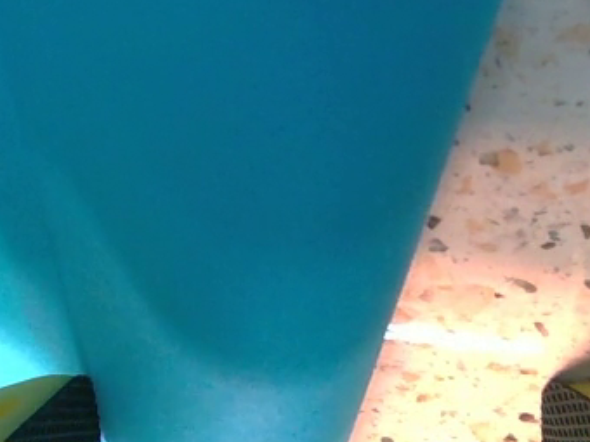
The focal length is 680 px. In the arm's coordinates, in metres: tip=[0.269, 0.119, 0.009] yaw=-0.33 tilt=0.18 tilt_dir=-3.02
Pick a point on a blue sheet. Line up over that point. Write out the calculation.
Blue sheet: at (125, 11)
Going straight down, the gripper lands at: (326, 398)
Offset right in the picture ≈ -0.020 m
Offset up in the picture ≈ 0.055 m
Picture right, in the arm's axes = (cos(yaw), sin(yaw)) = (cos(-0.33), sin(-0.33)) = (0.946, -0.324)
Picture up, in the arm's axes = (-sin(yaw), cos(yaw)) = (0.324, 0.946)
Move = offset right · picture right + offset up · picture up = -0.020 · (0.946, -0.324) + 0.055 · (0.324, 0.946) = (-0.001, 0.059) m
Goal = tip + move = (0.269, 0.119) + (-0.001, 0.059) = (0.268, 0.178) m
Length of the move = √((-0.001)² + 0.059²) = 0.059 m
Lined up already (within 0.02 m)? 0.059 ≥ 0.02, so no
